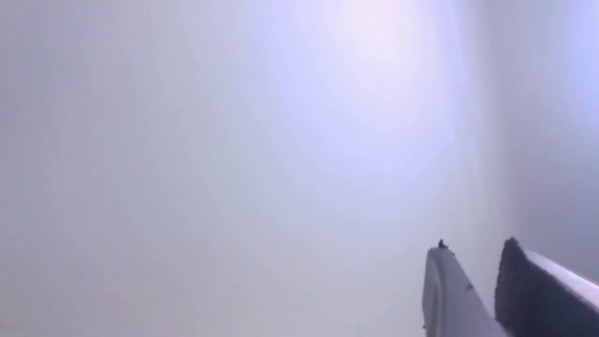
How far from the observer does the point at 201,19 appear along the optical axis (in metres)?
0.319

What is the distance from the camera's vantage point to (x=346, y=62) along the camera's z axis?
40.4 cm

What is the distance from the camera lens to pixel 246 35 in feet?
1.119

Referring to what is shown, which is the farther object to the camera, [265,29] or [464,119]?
[464,119]

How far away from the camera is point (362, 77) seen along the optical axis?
0.416 meters

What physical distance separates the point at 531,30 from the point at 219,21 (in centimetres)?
38.9

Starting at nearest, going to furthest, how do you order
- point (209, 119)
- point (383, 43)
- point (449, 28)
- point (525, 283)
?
point (525, 283), point (209, 119), point (383, 43), point (449, 28)

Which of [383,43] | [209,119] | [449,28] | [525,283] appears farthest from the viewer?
[449,28]

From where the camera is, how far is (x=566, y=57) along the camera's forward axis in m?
0.512

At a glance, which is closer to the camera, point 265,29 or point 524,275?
point 524,275

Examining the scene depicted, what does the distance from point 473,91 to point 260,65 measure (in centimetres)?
29.5

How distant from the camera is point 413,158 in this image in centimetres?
46.1

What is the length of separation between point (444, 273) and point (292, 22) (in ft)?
1.029

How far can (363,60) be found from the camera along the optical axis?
41.7 centimetres

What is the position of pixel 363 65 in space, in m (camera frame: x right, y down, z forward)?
(0.054, -0.109, 0.417)

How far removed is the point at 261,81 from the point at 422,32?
0.710ft

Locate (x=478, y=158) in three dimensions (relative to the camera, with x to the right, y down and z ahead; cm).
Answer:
(21.2, -2.2, 53.0)

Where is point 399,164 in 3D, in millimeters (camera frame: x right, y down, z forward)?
(96, -12, 448)

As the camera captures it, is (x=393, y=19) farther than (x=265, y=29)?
Yes

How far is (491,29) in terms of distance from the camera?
51.5 centimetres

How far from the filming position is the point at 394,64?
1.451ft

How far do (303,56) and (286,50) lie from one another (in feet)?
0.056
